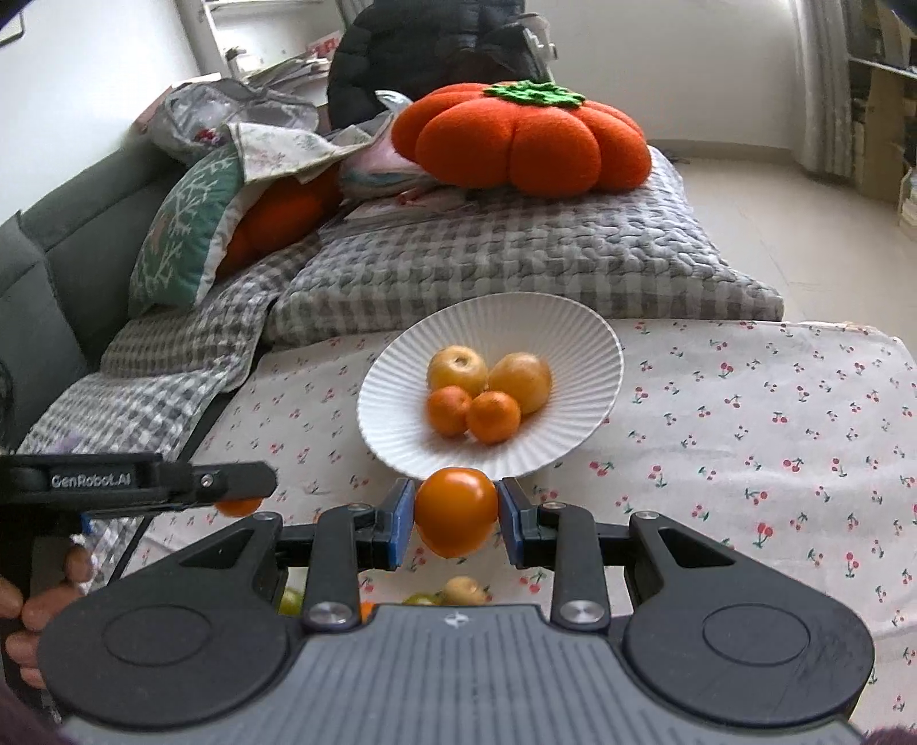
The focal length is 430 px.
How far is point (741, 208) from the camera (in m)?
1.26
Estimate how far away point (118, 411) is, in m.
0.44
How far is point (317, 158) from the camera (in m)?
0.60
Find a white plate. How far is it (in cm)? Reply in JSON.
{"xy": [559, 329], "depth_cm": 36.4}
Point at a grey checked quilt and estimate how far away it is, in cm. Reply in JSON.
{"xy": [635, 254], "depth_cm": 38.2}
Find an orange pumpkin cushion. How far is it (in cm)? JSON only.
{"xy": [545, 141], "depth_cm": 42.3}
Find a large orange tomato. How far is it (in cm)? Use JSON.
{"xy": [457, 502], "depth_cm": 13.1}
